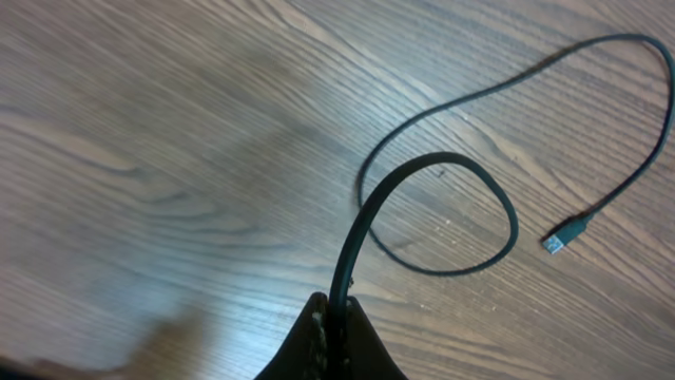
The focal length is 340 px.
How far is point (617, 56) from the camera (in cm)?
28.1
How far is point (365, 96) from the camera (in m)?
0.268
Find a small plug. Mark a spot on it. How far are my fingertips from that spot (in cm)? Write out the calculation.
Where the fingertips would meet: at (335, 312), depth ≈ 9.5 cm
Small plug: at (571, 228), depth ≈ 29.8 cm
Ahead = object depth - fingertip depth = 29.8 - 9.5 = 20.3 cm
Right of the fingertips ≈ 20.5 cm
Down from the fingertips ≈ -0.1 cm
Distance = √(ahead² + right² + down²) = √(20.3² + 20.5² + (-0.1)²) = 28.9 cm
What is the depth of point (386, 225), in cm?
29.1
